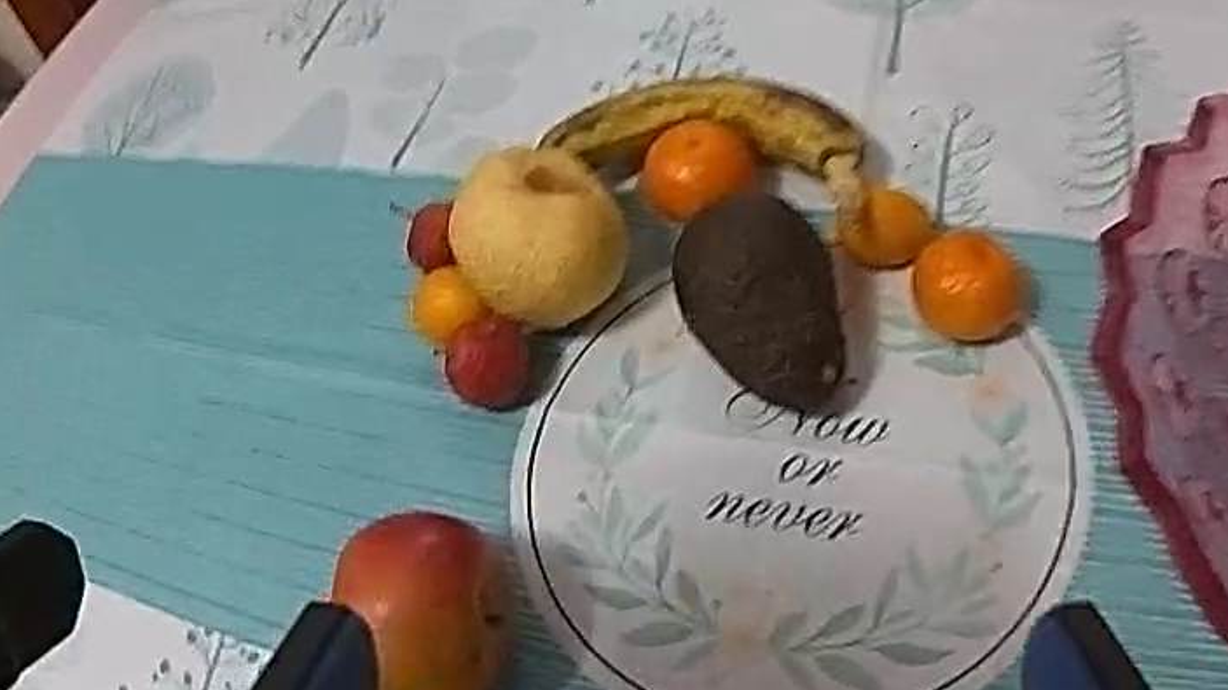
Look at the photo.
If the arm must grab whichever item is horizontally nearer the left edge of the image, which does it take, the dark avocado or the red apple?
The red apple
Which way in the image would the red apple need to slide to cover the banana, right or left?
Right
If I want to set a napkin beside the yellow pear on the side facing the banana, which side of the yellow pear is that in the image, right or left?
Right
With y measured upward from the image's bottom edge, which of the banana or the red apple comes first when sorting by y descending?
The banana
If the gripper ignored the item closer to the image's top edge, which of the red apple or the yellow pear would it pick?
The red apple
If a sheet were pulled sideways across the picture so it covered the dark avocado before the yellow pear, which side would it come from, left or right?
Right
